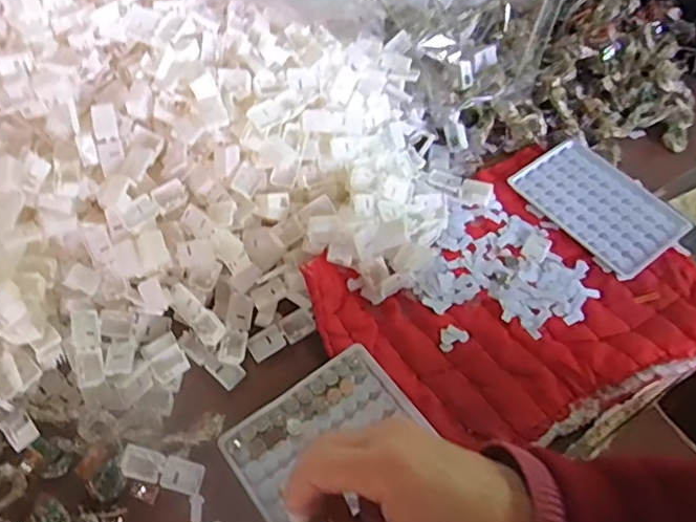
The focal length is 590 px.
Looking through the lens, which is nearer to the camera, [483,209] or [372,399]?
[372,399]

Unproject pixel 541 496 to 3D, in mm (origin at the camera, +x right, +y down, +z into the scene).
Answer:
(96, 119, 319)

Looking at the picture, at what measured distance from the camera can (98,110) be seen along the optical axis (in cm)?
42.7

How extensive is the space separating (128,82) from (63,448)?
0.28 m

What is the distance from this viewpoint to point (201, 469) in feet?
1.30

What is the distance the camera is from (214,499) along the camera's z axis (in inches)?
15.45

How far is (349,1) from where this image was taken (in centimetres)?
64.1

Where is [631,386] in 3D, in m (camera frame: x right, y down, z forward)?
(0.203, 0.091, 0.467)

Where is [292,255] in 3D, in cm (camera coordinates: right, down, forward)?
(-4.5, -0.5, 46.9)

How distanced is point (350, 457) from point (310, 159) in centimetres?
25.8

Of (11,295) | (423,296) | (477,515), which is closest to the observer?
(477,515)

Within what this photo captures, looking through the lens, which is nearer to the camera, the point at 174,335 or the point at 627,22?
the point at 174,335

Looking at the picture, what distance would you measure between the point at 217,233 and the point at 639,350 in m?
0.33

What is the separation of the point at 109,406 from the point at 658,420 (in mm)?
577

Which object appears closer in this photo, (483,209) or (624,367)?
(624,367)

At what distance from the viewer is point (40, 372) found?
38.5 cm

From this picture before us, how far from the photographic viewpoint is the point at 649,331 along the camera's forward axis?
0.50 meters

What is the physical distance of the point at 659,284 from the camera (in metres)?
0.52

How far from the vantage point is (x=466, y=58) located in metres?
0.60

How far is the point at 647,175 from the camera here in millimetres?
607

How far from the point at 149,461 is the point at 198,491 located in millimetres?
39

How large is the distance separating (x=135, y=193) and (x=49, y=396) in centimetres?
16.5

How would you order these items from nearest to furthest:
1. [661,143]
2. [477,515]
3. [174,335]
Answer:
[477,515], [174,335], [661,143]
